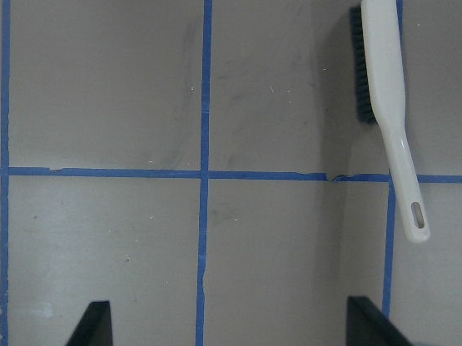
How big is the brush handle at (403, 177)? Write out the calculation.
Actual size: about 12.3 cm
Opposite edges: (391, 130), (420, 242)
Size in the image = sqrt((420 - 391)^2 + (242 - 130)^2) = 116 px
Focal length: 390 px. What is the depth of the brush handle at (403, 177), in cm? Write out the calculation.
Distance = focal length * actual size / size in the image = 390 * 12.3 / 116 = 41.4 cm
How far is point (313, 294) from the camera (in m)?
0.494
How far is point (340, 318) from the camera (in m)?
0.496
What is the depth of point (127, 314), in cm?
48.8
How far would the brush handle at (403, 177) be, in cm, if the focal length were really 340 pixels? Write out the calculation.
Distance = focal length * actual size / size in the image = 340 * 12.3 / 116 = 36.1 cm
